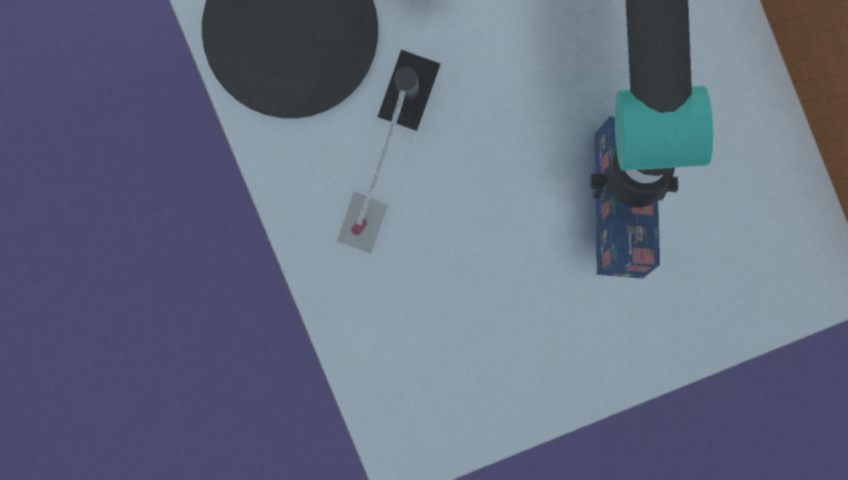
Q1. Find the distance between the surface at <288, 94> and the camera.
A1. 2.40 metres

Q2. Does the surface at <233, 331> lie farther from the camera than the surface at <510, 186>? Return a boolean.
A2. true

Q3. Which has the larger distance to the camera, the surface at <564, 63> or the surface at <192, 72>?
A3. the surface at <192, 72>

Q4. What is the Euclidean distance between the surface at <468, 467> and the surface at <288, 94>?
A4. 0.63 metres

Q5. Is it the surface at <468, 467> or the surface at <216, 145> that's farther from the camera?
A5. the surface at <216, 145>

